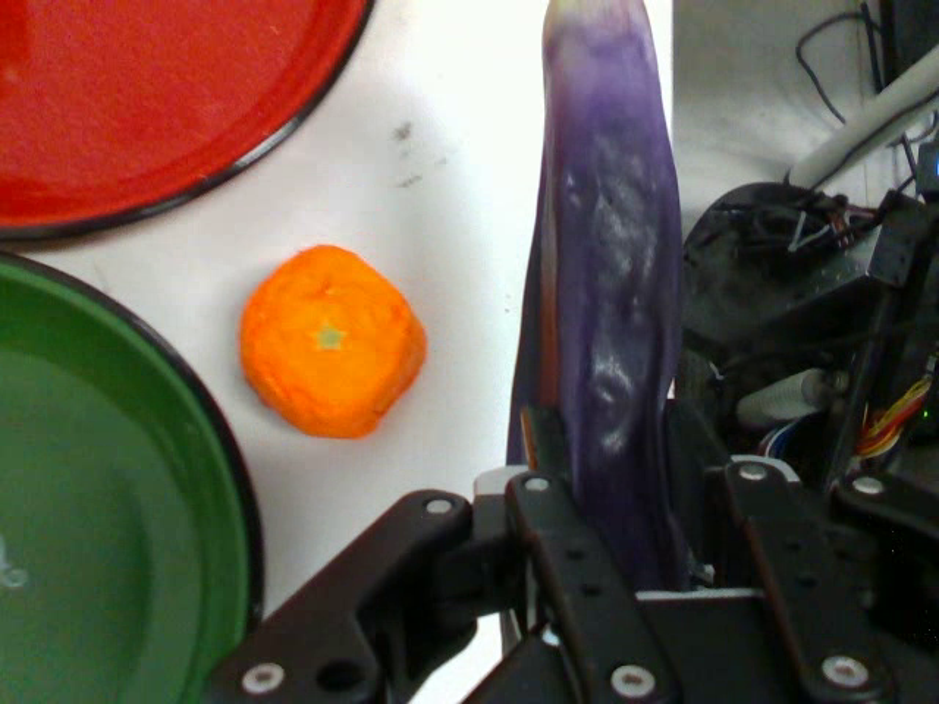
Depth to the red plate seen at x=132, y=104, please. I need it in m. 0.32m.
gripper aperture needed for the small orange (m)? 0.06m.
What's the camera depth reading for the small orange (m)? 0.27m.
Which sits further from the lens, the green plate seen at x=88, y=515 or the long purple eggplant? The green plate.
